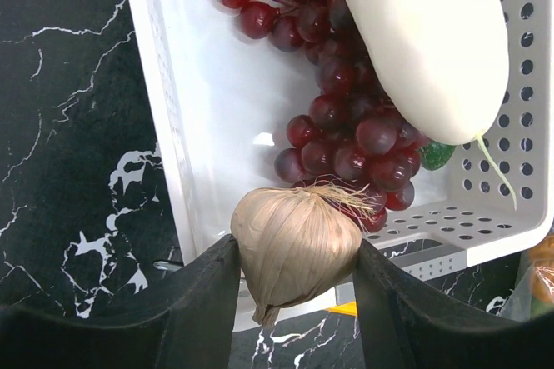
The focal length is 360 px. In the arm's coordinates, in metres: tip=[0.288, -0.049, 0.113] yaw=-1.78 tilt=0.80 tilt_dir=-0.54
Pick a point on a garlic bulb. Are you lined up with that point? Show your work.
Garlic bulb: at (299, 241)
Where the gripper would land, going straight down: (296, 246)
Error right in the image ~ -0.008 m
Error up in the image ~ 0.010 m
Image right, in the arm's axes = (cos(yaw), sin(yaw)) = (cos(-1.78), sin(-1.78)) = (-0.208, -0.978)
Image up, in the arm's axes = (-sin(yaw), cos(yaw)) = (0.978, -0.208)
Move = error right * image right + error up * image up = -0.008 * (-0.208, -0.978) + 0.010 * (0.978, -0.208) = (0.011, 0.006) m
New position = tip + move = (0.288, -0.049) + (0.011, 0.006) = (0.299, -0.043) m
Distance to move = sqrt(0.011**2 + 0.006**2) = 0.013 m
Lined up (within 0.02 m)? 0.013 < 0.02, so yes
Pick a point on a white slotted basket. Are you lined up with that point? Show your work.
White slotted basket: at (228, 87)
Where the gripper would land, going straight down: (296, 246)
Error right in the image ~ -0.014 m
Error up in the image ~ 0.079 m
Image right, in the arm's axes = (cos(yaw), sin(yaw)) = (cos(-1.78), sin(-1.78)) = (-0.208, -0.978)
Image up, in the arm's axes = (-sin(yaw), cos(yaw)) = (0.978, -0.208)
Move = error right * image right + error up * image up = -0.014 * (-0.208, -0.978) + 0.079 * (0.978, -0.208) = (0.080, -0.003) m
New position = tip + move = (0.288, -0.049) + (0.080, -0.003) = (0.368, -0.052) m
Distance to move = sqrt(0.080**2 + (-0.003)**2) = 0.080 m
Lined up (within 0.02 m)? 0.080 >= 0.02, so no
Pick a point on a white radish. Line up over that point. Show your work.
White radish: at (436, 43)
Where the gripper would land, going straight down: (296, 246)
Error right in the image ~ 0.050 m
Error up in the image ~ 0.079 m
Image right, in the arm's axes = (cos(yaw), sin(yaw)) = (cos(-1.78), sin(-1.78)) = (-0.208, -0.978)
Image up, in the arm's axes = (-sin(yaw), cos(yaw)) = (0.978, -0.208)
Move = error right * image right + error up * image up = 0.050 * (-0.208, -0.978) + 0.079 * (0.978, -0.208) = (0.067, -0.065) m
New position = tip + move = (0.288, -0.049) + (0.067, -0.065) = (0.355, -0.114) m
Distance to move = sqrt(0.067**2 + (-0.065)**2) = 0.093 m
Lined up before moving (within 0.02 m)? 0.093 >= 0.02, so no
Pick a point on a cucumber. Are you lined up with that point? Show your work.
Cucumber: at (436, 153)
Where the gripper would land, going straight down: (296, 246)
Error right in the image ~ 0.117 m
Error up in the image ~ 0.038 m
Image right, in the arm's axes = (cos(yaw), sin(yaw)) = (cos(-1.78), sin(-1.78)) = (-0.208, -0.978)
Image up, in the arm's axes = (-sin(yaw), cos(yaw)) = (0.978, -0.208)
Move = error right * image right + error up * image up = 0.117 * (-0.208, -0.978) + 0.038 * (0.978, -0.208) = (0.013, -0.122) m
New position = tip + move = (0.288, -0.049) + (0.013, -0.122) = (0.301, -0.171) m
Distance to move = sqrt(0.013**2 + (-0.122)**2) = 0.123 m
Lined up (within 0.02 m)? 0.123 >= 0.02, so no
